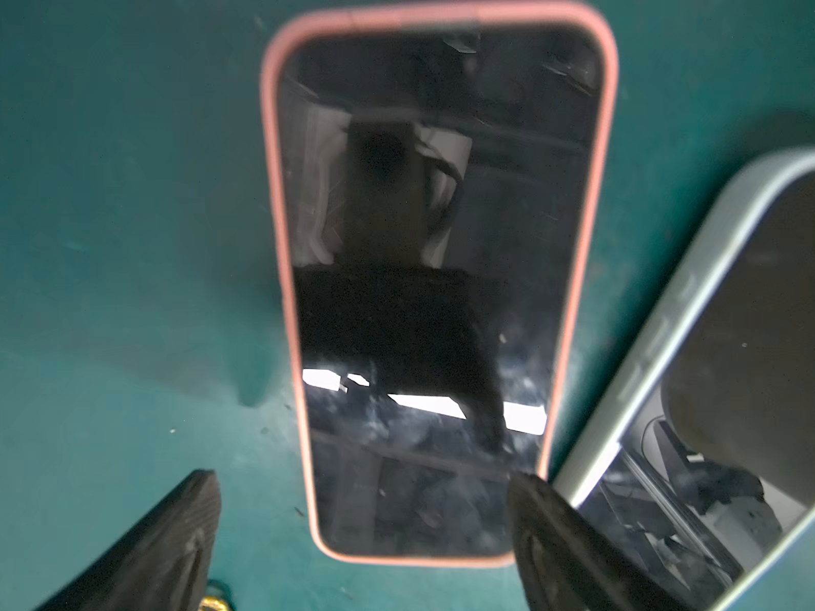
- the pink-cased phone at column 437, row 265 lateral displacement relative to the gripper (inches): right: 0.8
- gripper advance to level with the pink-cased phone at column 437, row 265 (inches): 1.0
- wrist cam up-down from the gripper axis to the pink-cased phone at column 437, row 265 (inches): up: 2.1
